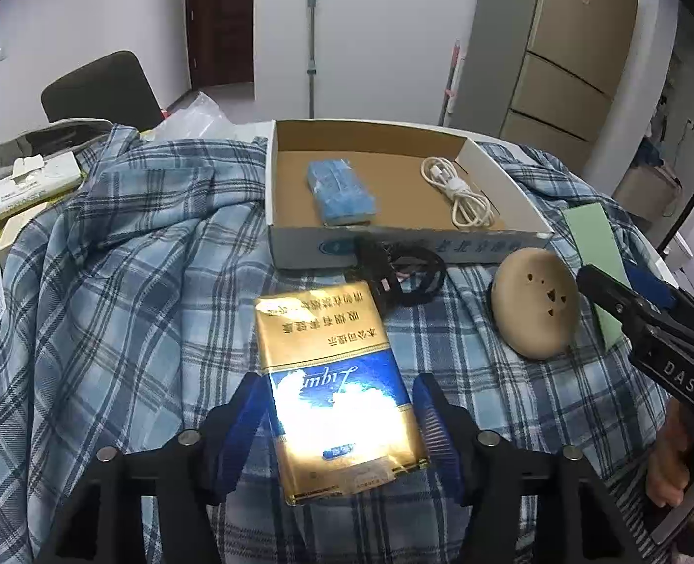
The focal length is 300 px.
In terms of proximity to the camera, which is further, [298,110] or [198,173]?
[298,110]

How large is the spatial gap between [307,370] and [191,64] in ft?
14.06

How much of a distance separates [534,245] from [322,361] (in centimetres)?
21.6

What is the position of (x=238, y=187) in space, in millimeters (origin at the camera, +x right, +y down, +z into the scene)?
(-91, -81, 236)

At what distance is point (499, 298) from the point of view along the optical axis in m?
0.18

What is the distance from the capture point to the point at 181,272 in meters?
0.18

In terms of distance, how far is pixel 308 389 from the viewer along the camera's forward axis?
4.25 inches

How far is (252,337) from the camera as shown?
0.17 meters

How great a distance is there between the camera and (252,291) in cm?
17.9

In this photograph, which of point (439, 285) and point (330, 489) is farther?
point (439, 285)

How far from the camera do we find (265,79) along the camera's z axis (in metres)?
1.07

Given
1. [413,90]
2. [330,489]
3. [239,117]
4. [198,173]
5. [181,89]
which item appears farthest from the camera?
[181,89]

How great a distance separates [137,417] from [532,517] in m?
0.23

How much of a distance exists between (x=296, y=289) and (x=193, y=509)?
0.526 ft

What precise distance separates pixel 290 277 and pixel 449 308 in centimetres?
11.2

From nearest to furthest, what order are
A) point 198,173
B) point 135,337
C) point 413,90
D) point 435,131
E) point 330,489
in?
point 330,489 < point 135,337 < point 198,173 < point 435,131 < point 413,90

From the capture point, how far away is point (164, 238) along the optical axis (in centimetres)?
19.5

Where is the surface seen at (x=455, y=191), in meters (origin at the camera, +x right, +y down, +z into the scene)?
(0.106, -0.089, 0.272)

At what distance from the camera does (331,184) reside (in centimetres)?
23.2

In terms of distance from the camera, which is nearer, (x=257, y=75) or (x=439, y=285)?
(x=439, y=285)

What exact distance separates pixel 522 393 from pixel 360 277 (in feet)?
0.42

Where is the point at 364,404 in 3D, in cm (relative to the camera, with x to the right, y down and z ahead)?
(0.7, 4.6, 10.8)

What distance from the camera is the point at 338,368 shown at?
0.375 feet
